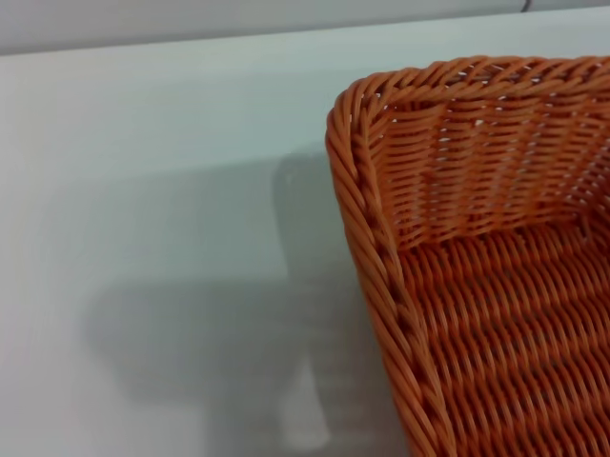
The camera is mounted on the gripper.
Prompt: Work out which of the point at [312, 32] and the point at [38, 273] is closer to the camera. Return JSON.
Response: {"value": "point at [38, 273]"}

Prompt: Work out which of the point at [372, 433] and the point at [294, 133] is closer to the camera. Return JSON.
Response: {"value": "point at [372, 433]"}

Prompt: Need depth of the point at [127, 268] from the camera. (Unit: centimetres) Round it. Return JSON.
Response: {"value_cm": 32}

Prompt: Could you tell me how far apart the point at [313, 347] and the point at [127, 268] really are, in centimetres? Round it. Return JSON.
Response: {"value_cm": 11}

Prompt: The point at [313, 347] is how far from the camera, in centimetres? Round it. Return JSON.
Response: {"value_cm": 31}

Prompt: Find the distance between the point at [230, 302] and the camera. (Unit: centimetres) Round it. Return JSON.
Response: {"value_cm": 32}

